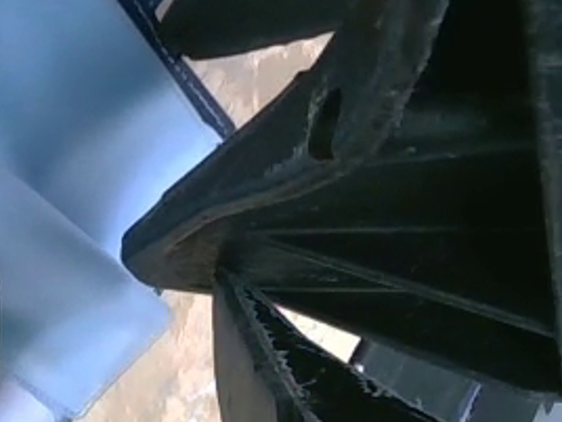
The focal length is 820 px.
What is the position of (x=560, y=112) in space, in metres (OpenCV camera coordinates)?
(0.024, -0.009, 0.076)

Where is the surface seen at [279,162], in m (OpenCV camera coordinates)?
(0.000, -0.006, 0.105)

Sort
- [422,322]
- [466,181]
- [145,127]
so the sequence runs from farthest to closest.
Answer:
[145,127]
[422,322]
[466,181]

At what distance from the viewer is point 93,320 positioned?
0.163 m

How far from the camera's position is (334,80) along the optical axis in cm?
9.3

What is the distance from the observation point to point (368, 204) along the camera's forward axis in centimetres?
12.1

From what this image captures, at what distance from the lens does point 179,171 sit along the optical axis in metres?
0.188

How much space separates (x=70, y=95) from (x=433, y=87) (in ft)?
0.305

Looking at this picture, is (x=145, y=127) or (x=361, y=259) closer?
(x=361, y=259)

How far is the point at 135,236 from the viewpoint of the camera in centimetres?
14.8

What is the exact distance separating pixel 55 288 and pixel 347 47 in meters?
0.088

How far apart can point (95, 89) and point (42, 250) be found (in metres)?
0.036

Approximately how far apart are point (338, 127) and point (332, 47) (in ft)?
0.037

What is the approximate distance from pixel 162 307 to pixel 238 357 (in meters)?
0.065

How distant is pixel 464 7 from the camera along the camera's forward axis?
0.275 feet

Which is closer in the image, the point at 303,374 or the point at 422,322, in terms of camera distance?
the point at 303,374

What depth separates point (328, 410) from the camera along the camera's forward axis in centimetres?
8.9

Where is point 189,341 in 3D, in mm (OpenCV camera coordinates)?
(-23, 32, 207)

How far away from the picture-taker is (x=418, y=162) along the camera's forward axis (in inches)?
4.39

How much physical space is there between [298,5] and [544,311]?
8.7 cm

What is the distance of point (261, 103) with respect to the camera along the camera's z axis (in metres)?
0.221

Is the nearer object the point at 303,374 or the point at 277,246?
the point at 303,374

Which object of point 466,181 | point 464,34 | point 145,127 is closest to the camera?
point 464,34
